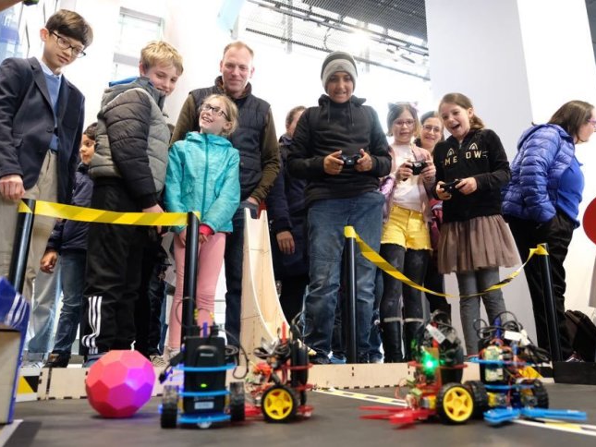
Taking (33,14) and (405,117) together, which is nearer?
(405,117)

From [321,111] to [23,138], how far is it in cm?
131

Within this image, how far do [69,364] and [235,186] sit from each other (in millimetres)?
1760

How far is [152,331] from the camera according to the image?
250cm

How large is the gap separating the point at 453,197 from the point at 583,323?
1.36 m

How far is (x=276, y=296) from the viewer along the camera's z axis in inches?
85.6

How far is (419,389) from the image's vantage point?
1112 mm

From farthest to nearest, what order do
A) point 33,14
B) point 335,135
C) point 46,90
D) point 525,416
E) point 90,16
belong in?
point 90,16 → point 33,14 → point 335,135 → point 46,90 → point 525,416

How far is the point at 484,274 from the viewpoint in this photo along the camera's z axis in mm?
2449

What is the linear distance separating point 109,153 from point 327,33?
6028 millimetres

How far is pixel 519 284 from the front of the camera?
11.1 ft

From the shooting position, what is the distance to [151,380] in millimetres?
1295

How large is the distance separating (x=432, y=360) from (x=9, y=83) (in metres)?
1.84

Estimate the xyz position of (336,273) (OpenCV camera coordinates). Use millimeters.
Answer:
(170, 221, 2151)

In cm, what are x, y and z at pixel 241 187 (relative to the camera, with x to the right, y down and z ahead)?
(-27, -18, 236)

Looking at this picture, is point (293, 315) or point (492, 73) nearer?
point (293, 315)

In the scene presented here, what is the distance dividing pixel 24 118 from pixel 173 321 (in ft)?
3.23

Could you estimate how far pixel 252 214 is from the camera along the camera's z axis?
7.76 ft

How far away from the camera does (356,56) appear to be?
795 centimetres

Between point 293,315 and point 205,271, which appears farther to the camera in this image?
point 293,315

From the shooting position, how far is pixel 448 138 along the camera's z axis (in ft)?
8.90

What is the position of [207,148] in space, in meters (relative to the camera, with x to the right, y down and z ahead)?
(-0.40, -0.33, 2.18)

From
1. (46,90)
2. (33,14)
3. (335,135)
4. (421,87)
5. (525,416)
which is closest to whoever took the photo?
(525,416)
